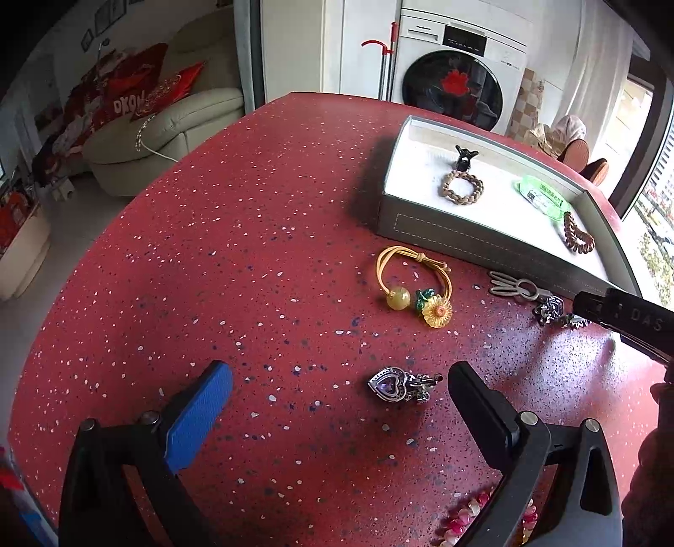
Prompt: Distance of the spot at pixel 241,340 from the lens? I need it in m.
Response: Approx. 0.136 metres

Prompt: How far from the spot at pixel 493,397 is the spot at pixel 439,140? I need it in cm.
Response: Approx. 32.0 centimetres

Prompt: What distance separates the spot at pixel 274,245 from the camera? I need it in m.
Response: Approx. 0.177 metres

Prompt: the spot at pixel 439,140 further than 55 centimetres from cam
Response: No

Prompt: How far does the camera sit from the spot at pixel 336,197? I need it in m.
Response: Approx. 0.211 metres

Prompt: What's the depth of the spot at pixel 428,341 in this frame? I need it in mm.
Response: Approx. 140 millimetres

